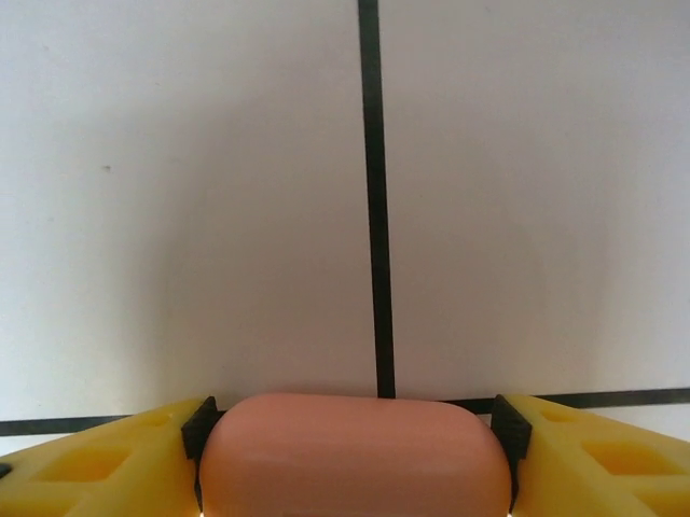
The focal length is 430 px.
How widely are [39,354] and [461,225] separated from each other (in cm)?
9.8

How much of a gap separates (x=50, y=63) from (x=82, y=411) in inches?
2.98

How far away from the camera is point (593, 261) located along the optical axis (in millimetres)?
89

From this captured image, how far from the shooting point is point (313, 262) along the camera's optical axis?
0.090 metres

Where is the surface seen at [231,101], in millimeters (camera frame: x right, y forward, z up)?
(-22, 84, 32)

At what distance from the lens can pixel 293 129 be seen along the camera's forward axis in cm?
8.5

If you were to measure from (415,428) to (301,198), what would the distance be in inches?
1.96

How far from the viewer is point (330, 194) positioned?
0.286 feet

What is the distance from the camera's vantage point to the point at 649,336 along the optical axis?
92 millimetres

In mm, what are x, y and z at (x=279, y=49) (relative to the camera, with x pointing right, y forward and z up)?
(-13, 82, 41)

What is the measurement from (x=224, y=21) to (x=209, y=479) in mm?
86

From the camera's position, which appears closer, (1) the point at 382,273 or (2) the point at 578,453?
(2) the point at 578,453

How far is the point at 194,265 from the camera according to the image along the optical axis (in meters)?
0.091

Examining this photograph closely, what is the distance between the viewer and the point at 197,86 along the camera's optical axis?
0.083 meters

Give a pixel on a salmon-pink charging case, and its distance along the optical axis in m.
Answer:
(350, 463), 0.075 m

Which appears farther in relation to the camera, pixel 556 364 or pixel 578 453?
pixel 556 364

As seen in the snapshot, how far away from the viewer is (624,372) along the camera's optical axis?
9.4 centimetres

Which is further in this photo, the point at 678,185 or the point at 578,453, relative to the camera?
the point at 678,185
